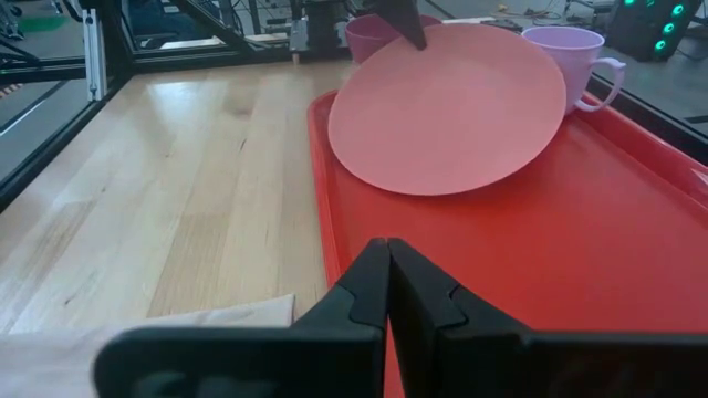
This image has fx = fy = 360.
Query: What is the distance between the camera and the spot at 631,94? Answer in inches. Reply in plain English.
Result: From the lens, the spot at 631,94 is about 17.6 in away.
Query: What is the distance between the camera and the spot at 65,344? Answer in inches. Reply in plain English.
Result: From the lens, the spot at 65,344 is about 9.4 in away.
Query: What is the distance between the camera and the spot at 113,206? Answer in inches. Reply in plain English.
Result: From the lens, the spot at 113,206 is about 14.0 in away.
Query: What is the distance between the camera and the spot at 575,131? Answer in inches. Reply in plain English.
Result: From the lens, the spot at 575,131 is about 16.7 in away.
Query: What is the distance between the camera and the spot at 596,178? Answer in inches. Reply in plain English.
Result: From the lens, the spot at 596,178 is about 14.0 in away.
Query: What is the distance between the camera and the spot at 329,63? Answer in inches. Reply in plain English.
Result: From the lens, the spot at 329,63 is about 25.0 in away.
